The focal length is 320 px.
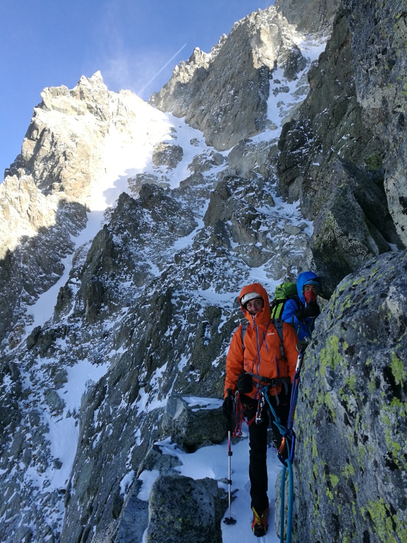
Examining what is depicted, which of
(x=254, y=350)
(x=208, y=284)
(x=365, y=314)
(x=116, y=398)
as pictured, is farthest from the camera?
(x=208, y=284)

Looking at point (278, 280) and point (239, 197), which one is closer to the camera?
point (278, 280)

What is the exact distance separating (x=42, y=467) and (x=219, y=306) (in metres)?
19.5

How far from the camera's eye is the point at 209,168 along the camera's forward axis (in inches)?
3012

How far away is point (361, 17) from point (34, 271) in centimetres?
6015

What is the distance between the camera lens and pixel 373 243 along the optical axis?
23.6 feet

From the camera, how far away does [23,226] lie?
60.6 m

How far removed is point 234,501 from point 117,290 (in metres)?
38.4

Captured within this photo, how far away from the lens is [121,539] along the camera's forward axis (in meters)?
4.02

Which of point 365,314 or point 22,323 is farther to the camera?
point 22,323

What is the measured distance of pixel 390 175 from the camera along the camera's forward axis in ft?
19.7

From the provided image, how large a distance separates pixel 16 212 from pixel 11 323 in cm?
2357

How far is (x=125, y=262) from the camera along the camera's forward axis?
45298 millimetres

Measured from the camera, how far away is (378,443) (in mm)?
2354

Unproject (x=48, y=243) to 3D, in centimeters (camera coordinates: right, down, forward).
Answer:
(-3030, -538, 6130)

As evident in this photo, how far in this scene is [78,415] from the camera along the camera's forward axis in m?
29.0

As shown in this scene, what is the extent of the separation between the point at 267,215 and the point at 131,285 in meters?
20.1

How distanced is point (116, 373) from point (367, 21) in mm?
27054

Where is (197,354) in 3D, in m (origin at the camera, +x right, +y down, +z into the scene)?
(-0.41, 5.31, 20.32)

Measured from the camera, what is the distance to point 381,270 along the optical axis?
3.03 meters

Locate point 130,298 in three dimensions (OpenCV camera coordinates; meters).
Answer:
(-9.49, 3.47, 40.70)

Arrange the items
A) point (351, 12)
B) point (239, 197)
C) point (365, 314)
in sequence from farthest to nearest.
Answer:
point (239, 197) → point (351, 12) → point (365, 314)
